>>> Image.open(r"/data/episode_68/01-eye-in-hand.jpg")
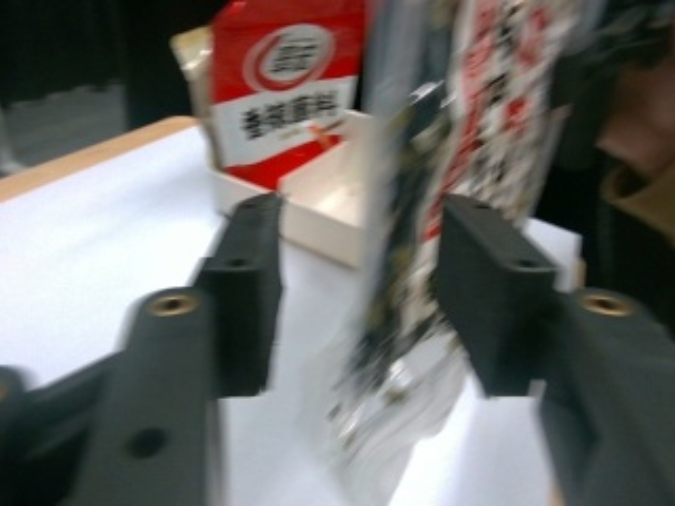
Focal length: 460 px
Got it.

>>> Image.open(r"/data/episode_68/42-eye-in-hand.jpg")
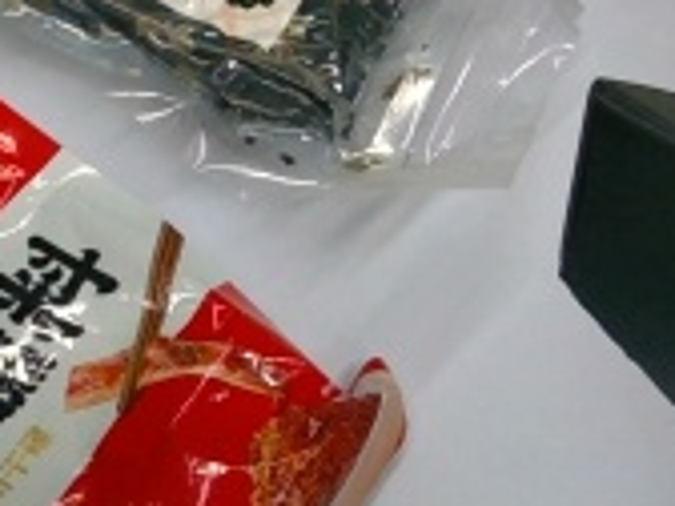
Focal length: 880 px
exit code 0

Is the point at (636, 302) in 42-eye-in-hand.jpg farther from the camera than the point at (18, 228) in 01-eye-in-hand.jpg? No
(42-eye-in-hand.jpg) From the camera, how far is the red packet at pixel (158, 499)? 180mm
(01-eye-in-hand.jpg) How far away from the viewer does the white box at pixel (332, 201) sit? 505mm
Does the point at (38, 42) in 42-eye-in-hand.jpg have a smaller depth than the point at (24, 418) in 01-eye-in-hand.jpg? No
